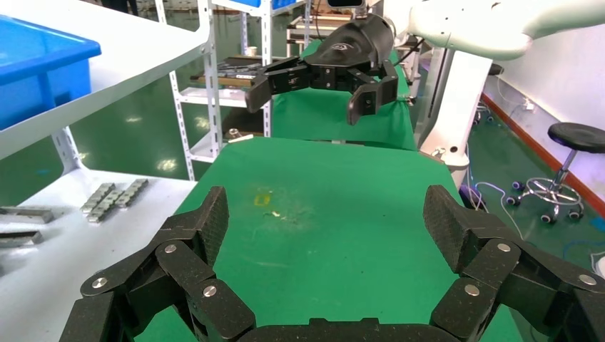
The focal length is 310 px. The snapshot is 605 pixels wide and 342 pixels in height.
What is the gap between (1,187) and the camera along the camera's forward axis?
2.311 meters

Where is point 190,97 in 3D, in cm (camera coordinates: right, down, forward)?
(-60.8, -42.1, 167.6)

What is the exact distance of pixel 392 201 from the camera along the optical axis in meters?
0.711

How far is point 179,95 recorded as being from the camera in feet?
5.508

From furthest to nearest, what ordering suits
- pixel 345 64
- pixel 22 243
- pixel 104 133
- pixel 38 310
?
pixel 104 133 → pixel 22 243 → pixel 38 310 → pixel 345 64

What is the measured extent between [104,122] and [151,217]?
115.98 inches

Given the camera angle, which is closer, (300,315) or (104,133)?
(300,315)

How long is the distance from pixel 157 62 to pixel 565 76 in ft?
13.334

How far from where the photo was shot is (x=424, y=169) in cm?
83.5

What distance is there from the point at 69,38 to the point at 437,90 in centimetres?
212.8

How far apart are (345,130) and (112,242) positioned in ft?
3.642

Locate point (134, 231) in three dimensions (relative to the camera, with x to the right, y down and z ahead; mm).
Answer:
(-426, 144, 779)

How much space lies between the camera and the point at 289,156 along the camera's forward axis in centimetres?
85.7

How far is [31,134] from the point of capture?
1.051ft

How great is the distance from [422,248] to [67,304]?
699 mm

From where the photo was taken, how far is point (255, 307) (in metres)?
0.471

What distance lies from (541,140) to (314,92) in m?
3.235

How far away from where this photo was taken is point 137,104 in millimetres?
3617

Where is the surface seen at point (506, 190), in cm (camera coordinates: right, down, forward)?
(181.4, 14.1, 275.5)

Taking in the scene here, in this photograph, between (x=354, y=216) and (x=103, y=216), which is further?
(x=103, y=216)

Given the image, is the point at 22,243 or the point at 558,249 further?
the point at 558,249

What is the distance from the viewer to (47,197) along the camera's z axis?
0.873m

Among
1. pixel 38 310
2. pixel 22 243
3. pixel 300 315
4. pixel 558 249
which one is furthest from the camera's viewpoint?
pixel 558 249
